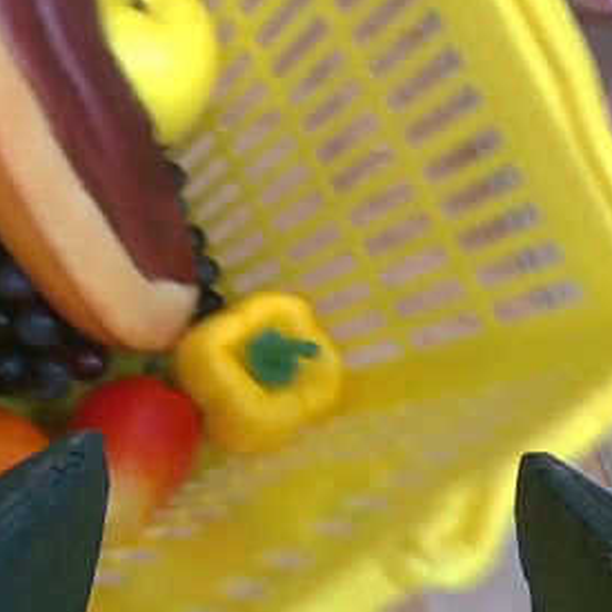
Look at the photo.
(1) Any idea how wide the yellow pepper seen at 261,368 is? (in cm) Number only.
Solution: 6.7
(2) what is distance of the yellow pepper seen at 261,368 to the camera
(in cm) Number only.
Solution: 39.3
